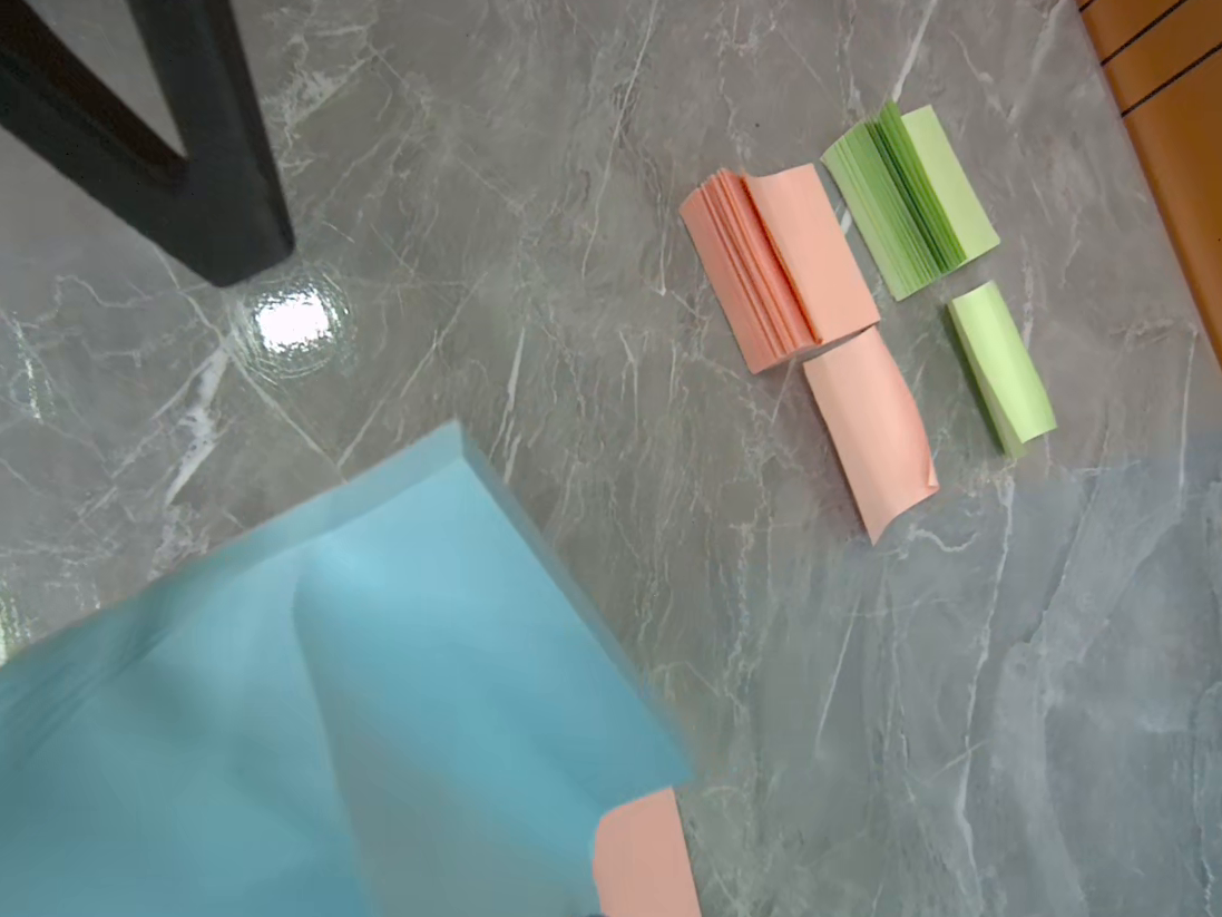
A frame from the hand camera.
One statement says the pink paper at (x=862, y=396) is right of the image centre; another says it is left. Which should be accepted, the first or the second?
the first
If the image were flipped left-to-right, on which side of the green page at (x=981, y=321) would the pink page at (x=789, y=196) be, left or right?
right
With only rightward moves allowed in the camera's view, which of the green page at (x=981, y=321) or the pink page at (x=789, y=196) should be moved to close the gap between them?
the pink page
